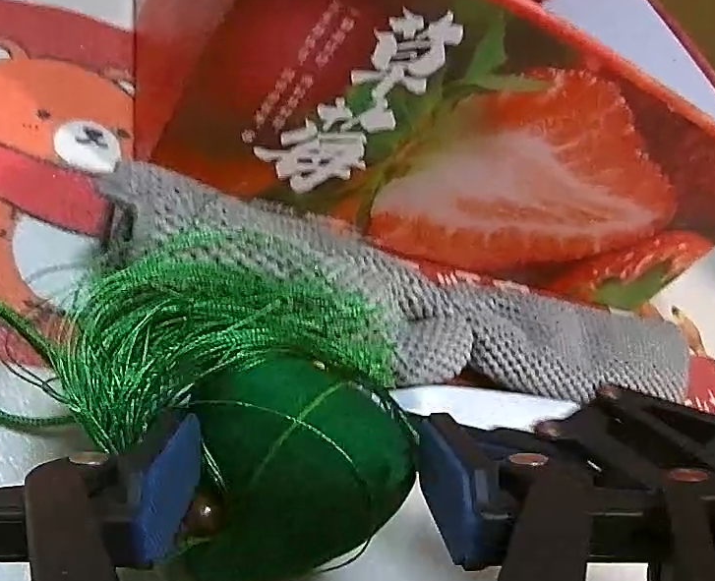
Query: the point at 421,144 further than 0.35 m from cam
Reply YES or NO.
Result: NO
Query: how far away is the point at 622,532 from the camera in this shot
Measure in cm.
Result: That's 9.1 cm.
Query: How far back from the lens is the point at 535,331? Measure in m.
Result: Roughly 0.290 m.
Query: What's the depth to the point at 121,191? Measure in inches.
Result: Approximately 7.8 in.
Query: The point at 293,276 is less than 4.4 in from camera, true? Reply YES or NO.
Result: NO
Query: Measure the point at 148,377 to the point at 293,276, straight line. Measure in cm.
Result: That's roughly 6.0 cm.
